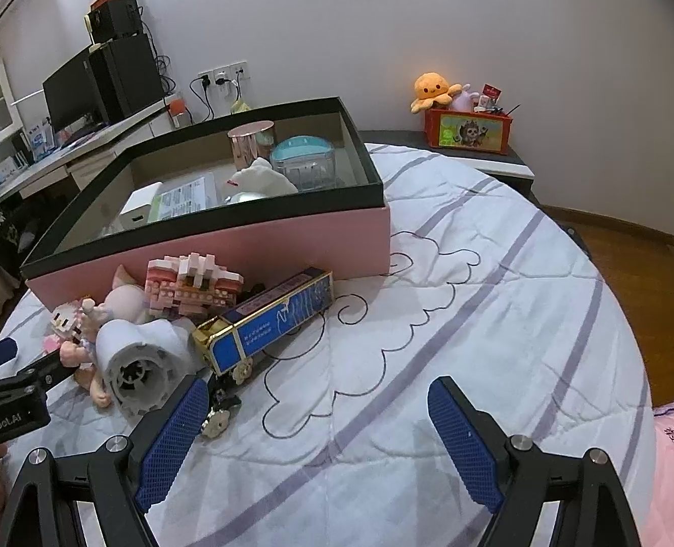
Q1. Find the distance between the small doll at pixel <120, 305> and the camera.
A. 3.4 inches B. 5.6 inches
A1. B.

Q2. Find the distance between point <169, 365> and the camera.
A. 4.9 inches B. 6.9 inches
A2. A.

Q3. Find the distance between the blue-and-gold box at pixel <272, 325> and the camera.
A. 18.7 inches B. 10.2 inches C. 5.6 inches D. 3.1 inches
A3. C.

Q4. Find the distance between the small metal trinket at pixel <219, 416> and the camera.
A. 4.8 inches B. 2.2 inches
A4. A.

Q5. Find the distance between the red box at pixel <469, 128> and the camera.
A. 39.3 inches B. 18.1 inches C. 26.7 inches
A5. A.

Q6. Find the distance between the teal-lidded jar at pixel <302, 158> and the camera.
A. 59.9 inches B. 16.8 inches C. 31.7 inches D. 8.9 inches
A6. D.

